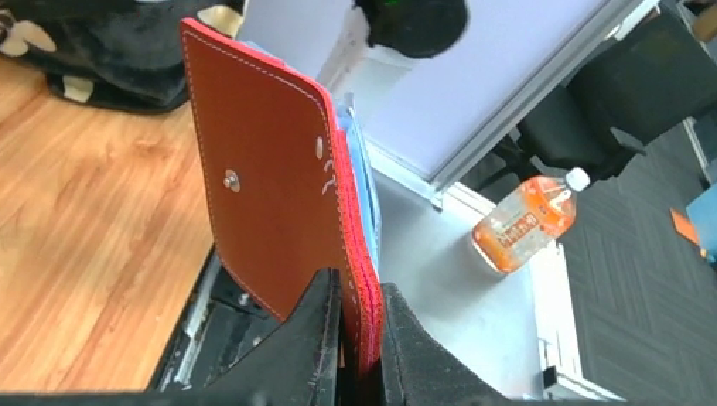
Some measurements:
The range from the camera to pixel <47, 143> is 67 centimeters.
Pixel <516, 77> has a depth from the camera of 88 centimeters.
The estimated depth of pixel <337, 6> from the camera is 86 centimeters.
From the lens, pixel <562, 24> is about 82 centimeters away.
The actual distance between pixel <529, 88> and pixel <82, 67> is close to 59 centimeters.
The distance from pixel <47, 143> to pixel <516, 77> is 62 centimeters.
